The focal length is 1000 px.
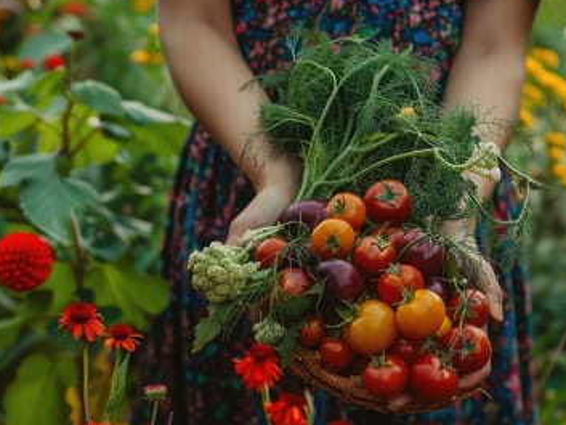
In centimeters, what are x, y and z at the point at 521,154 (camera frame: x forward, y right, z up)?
(252, 61, 15)

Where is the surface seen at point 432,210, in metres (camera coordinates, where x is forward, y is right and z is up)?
(1.17, 0.18, 0.00)

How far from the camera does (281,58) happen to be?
1473mm

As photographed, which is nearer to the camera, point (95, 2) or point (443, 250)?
point (443, 250)

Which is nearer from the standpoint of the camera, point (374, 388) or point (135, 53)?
point (374, 388)

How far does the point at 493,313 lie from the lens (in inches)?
45.6

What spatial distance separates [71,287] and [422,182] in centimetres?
89

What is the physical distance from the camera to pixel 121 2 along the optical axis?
3.09 metres

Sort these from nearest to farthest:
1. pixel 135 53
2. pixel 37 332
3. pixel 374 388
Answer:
pixel 374 388, pixel 37 332, pixel 135 53

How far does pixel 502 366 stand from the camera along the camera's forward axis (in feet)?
5.09

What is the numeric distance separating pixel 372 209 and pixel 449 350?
19 cm

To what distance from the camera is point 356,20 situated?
4.74ft

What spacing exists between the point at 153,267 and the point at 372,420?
2.76 ft

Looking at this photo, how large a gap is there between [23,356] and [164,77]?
0.76 m

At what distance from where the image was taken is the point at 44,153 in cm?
192

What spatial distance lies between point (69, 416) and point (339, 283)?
94 centimetres

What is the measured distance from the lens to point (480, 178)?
1.27m

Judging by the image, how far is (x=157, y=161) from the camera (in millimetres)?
2260

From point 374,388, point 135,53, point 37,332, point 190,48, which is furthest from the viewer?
point 135,53

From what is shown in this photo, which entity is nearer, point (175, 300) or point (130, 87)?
point (175, 300)

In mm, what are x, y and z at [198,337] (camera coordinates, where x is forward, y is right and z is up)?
(1096, -92, -136)

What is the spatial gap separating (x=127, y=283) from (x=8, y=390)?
28cm

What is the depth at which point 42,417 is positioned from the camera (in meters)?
1.79
